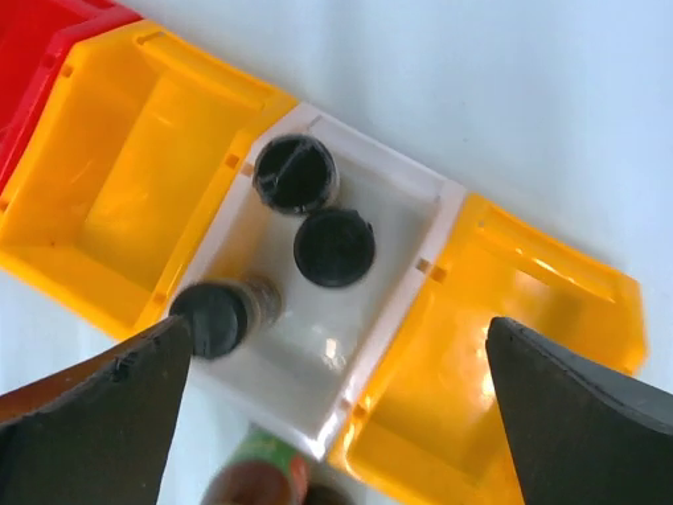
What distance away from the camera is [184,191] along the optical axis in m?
0.37

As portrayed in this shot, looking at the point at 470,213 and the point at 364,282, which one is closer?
the point at 470,213

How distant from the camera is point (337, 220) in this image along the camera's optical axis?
0.26 metres

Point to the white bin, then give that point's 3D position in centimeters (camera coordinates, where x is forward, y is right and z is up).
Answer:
(382,157), at (32.6, 2.9, 5.9)

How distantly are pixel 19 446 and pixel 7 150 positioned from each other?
0.29 metres

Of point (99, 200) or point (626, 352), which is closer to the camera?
point (626, 352)

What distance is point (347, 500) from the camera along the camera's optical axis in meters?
0.36

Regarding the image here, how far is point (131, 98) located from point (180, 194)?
0.07m

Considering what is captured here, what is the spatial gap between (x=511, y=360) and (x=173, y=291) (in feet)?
0.70

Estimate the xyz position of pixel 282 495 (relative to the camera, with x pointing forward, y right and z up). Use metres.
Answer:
(0.273, -0.029, -0.130)

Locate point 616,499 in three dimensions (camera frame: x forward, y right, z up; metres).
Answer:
(0.079, 0.044, -0.039)

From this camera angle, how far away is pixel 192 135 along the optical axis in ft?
1.22

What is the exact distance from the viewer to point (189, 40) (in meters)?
0.37

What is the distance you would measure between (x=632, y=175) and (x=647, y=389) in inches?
11.85

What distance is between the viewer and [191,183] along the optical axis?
1.223ft

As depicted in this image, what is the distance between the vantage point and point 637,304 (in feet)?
0.96

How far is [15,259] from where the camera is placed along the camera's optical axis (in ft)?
1.01

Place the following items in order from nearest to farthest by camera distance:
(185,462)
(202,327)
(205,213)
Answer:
1. (202,327)
2. (205,213)
3. (185,462)
